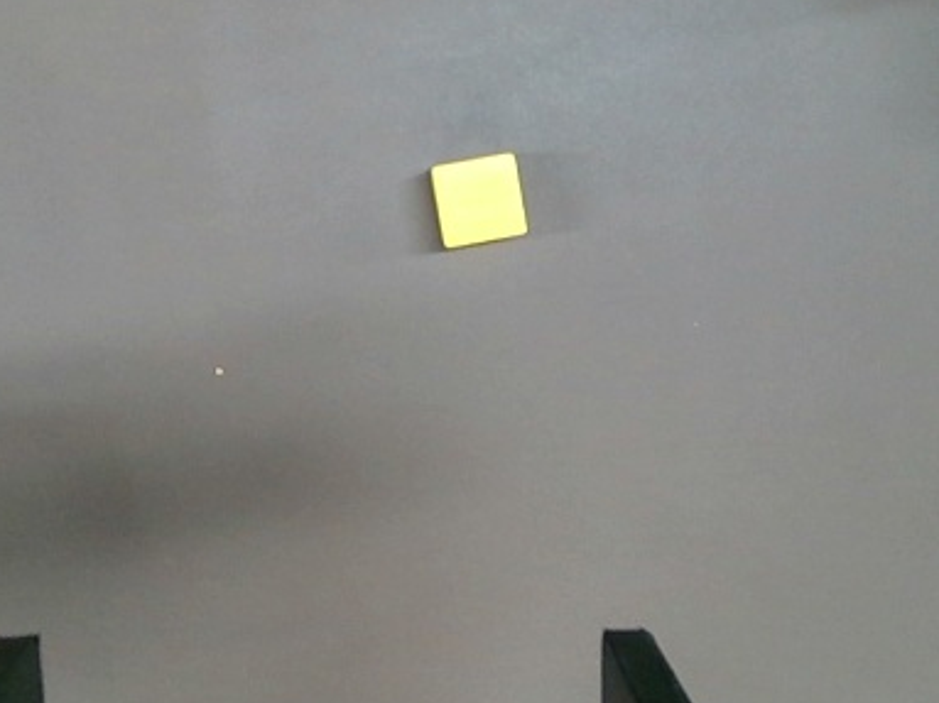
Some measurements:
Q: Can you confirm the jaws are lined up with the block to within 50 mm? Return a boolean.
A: false
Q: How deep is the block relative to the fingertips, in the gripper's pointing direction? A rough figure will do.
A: roughly 417 mm
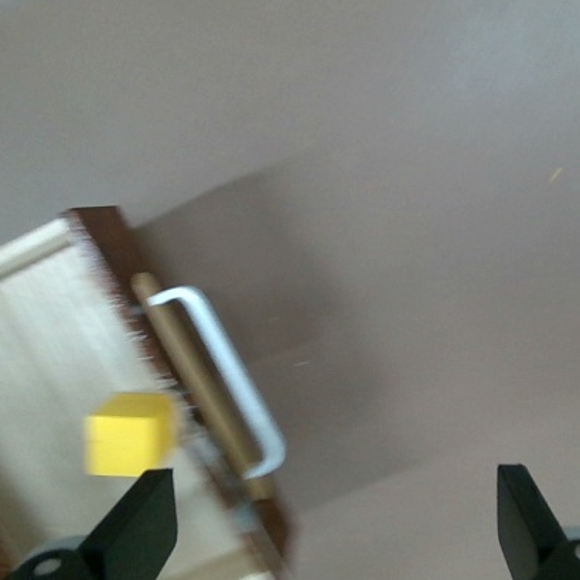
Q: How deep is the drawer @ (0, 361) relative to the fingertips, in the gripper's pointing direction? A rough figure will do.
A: roughly 291 mm
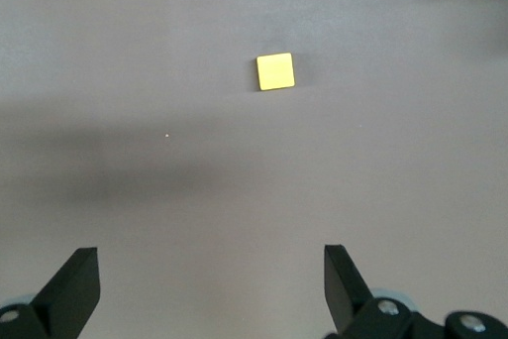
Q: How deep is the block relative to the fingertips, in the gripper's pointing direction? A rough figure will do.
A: roughly 416 mm
